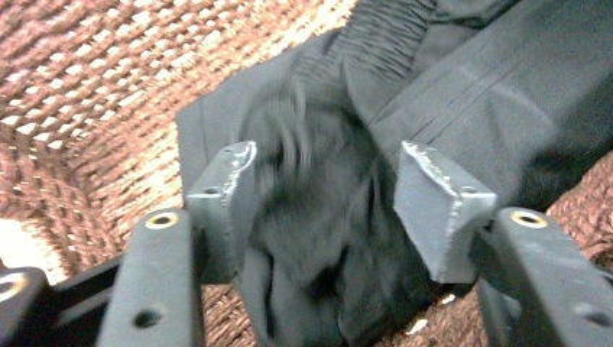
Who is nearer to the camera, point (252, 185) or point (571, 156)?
Point (252, 185)
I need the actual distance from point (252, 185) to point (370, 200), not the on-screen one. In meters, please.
0.058 m
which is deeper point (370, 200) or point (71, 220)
Point (71, 220)
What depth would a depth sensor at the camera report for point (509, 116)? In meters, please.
0.140 m
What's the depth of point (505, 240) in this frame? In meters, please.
0.065 m
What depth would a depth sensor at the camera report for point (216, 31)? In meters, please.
0.253 m
